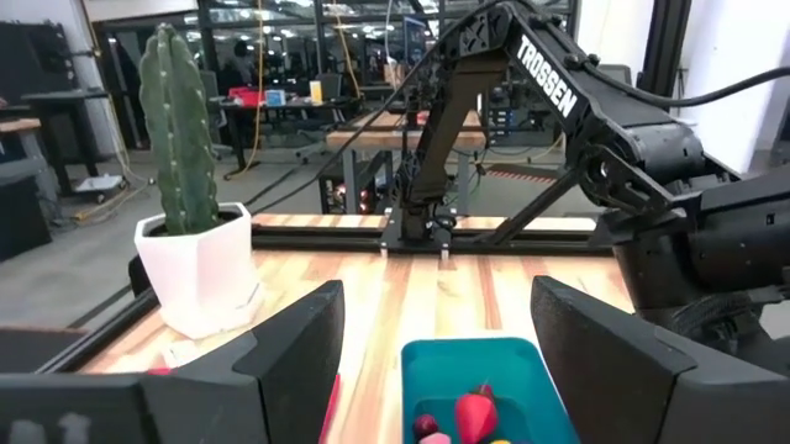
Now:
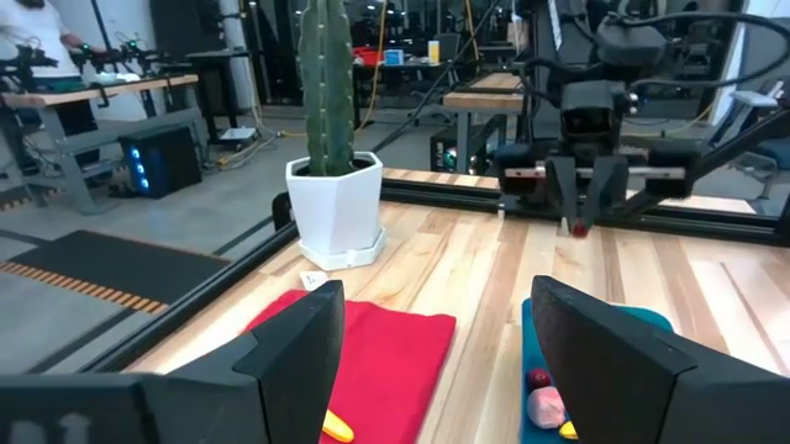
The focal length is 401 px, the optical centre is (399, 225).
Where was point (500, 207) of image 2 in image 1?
[382, 246]
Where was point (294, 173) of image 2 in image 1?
[146, 233]
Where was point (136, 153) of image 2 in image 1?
out of view
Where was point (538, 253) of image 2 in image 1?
[421, 289]
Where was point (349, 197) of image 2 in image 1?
[215, 254]
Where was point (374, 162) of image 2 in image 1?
[242, 213]
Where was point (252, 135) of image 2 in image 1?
[118, 183]
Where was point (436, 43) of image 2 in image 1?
[317, 84]
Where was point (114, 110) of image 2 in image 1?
out of view
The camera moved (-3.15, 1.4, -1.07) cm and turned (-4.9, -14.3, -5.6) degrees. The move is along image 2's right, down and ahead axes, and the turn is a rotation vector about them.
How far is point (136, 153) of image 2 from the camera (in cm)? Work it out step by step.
Same point in image 1: out of view, so can't triangulate
Estimated depth ≈ 293.0 cm
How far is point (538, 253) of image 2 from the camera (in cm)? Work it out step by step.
Same point in image 1: (421, 289)
Lens distortion: small
Corrected for the turn = (421, 289) rotated by (4.9, 14.3, 5.6) degrees = (519, 263)
Parallax in x = 519 - 538 = -19 px
Pixels from centre = 519 - 399 = 120 px
Depth = (focal length × move right - pixels from centre × move ahead) / parallax = (401 × (-3.15) - 120 × (-1.07)) / (-19) = (-1263.15 - (-128.4)) / (-19) = -1134.75 / (-19) = 59.7 cm
